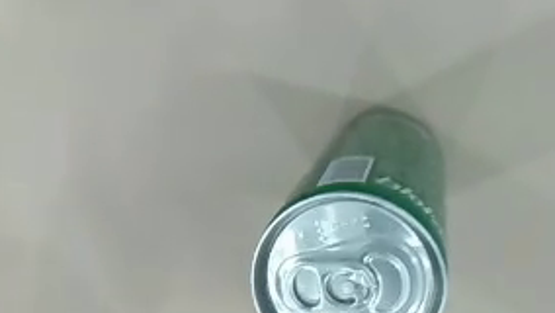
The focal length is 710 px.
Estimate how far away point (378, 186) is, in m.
0.186
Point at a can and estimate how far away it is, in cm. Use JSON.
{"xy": [350, 263], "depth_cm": 18.2}
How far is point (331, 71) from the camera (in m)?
0.295
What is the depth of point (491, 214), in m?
0.311
